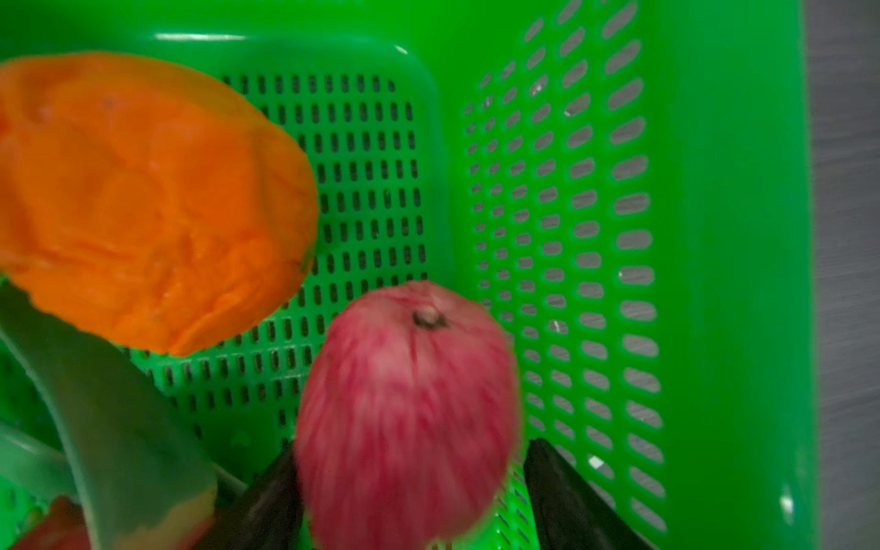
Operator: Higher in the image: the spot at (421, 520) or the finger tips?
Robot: the finger tips
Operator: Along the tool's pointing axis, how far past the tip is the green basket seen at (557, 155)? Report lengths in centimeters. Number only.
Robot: 3.1
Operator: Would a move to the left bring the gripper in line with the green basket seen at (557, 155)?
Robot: no
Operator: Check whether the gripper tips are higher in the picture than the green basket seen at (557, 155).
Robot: no
